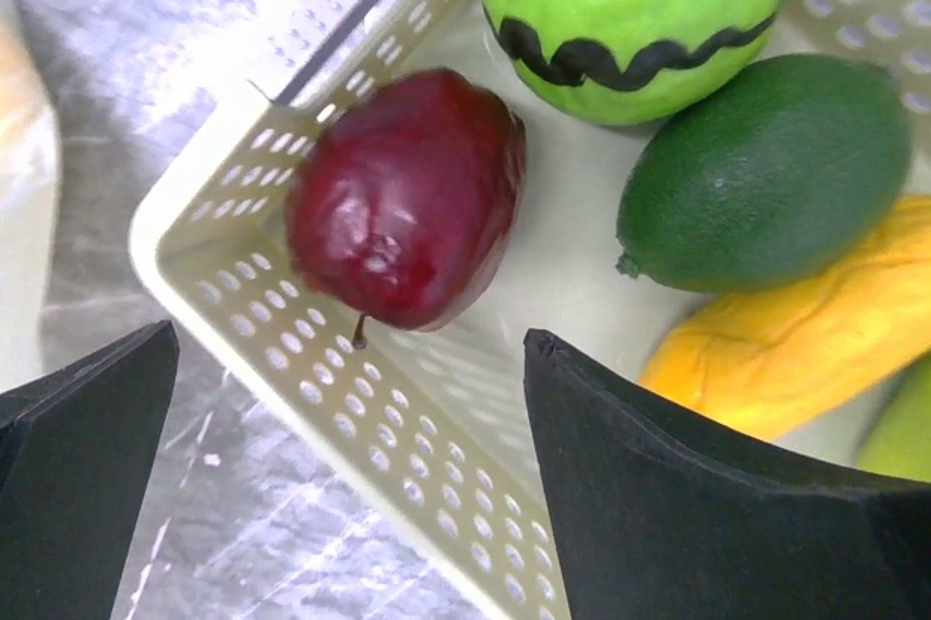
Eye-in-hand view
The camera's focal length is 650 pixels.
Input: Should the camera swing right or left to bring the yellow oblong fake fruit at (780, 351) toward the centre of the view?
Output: right
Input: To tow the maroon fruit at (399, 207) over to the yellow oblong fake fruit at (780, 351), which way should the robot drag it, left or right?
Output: right
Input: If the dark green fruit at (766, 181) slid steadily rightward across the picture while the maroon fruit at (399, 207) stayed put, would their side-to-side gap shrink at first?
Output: no
